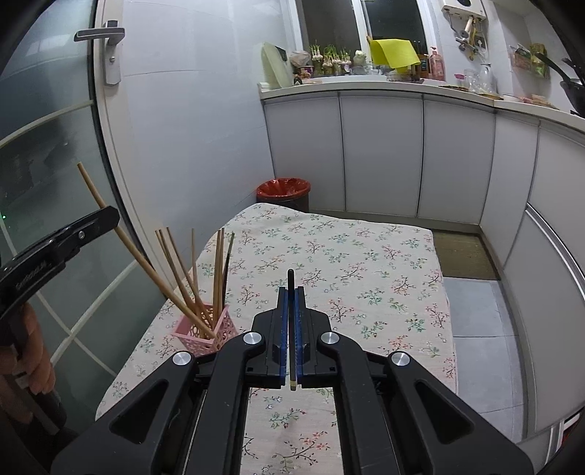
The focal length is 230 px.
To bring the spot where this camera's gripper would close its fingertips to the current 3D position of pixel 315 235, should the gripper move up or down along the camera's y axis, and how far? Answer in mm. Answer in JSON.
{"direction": "up", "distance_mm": 46}

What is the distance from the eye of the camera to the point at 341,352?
0.071 meters

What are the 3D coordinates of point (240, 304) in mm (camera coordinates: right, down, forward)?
(-110, 139, 459)

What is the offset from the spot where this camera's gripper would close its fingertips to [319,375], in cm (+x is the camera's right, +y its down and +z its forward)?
(0.8, 1.0, -6.3)

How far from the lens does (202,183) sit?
74.7 centimetres

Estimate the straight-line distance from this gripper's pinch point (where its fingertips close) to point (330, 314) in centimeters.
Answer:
31.0

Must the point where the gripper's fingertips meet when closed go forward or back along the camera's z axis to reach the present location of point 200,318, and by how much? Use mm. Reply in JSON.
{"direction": "forward", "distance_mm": 205}

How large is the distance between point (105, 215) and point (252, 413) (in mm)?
320

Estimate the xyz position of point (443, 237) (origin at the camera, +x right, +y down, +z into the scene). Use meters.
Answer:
(0.821, -0.007, 1.030)

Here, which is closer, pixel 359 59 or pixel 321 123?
pixel 321 123

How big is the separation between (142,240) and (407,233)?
0.676 metres

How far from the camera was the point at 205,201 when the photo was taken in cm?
77.4

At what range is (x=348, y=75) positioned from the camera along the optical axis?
1233mm

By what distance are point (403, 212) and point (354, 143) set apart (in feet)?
1.463

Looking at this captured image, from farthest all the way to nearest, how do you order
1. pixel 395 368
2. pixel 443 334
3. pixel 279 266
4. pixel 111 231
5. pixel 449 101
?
pixel 449 101 → pixel 279 266 → pixel 111 231 → pixel 443 334 → pixel 395 368

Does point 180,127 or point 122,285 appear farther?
point 180,127

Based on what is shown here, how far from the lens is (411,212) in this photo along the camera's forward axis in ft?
3.530

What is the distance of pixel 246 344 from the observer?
7.5 centimetres

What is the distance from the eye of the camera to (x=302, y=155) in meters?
1.125

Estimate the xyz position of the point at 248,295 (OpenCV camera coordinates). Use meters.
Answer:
(-0.097, 0.123, 0.479)

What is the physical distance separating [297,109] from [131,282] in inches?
40.04

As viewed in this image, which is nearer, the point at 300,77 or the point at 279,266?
the point at 279,266

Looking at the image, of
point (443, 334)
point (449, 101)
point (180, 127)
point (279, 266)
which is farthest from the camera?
point (449, 101)

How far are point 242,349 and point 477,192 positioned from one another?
1279mm

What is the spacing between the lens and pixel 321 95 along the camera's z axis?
35.80 inches

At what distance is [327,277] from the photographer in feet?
1.626

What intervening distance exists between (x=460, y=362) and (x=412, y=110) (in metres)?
1.026
